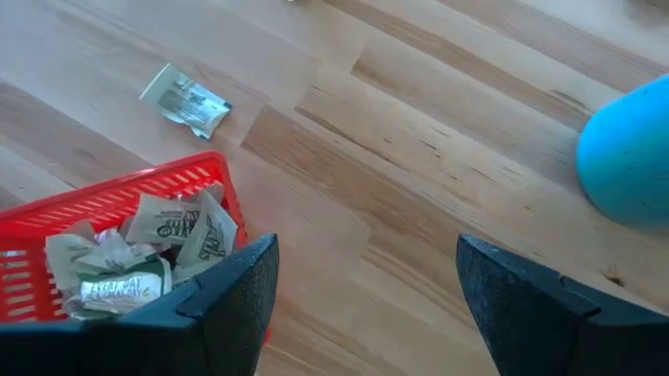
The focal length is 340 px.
If I poke the green packet at pixel (112, 292) on its left side, will it slide toward the centre of the photo?
Yes
Compared with panning left, does panning the camera right carry more or less chance of the green packet at pixel (112, 292) blocking the middle of the view?
Less
